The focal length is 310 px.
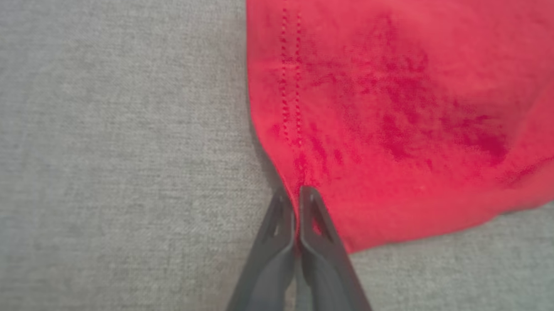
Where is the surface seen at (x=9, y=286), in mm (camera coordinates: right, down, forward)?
(-70, 34, 80)

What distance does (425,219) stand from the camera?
0.331ft

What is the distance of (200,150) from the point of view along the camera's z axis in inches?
4.17

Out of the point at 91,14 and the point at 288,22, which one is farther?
the point at 91,14

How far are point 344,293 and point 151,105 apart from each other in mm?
90

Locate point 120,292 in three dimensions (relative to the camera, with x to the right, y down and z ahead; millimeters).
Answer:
(-42, 37, 83)

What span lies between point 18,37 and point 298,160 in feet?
0.379

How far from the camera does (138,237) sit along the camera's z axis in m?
0.090

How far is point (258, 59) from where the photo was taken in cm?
11.3

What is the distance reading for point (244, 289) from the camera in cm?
6.6

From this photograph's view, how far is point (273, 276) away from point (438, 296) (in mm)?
61

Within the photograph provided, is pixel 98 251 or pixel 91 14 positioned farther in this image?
pixel 91 14

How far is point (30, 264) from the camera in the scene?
84 mm

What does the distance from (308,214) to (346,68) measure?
5.6 cm

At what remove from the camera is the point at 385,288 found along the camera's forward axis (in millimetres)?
92

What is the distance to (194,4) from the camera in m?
0.143

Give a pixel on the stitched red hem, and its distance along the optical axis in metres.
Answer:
[289,121], 0.111 metres
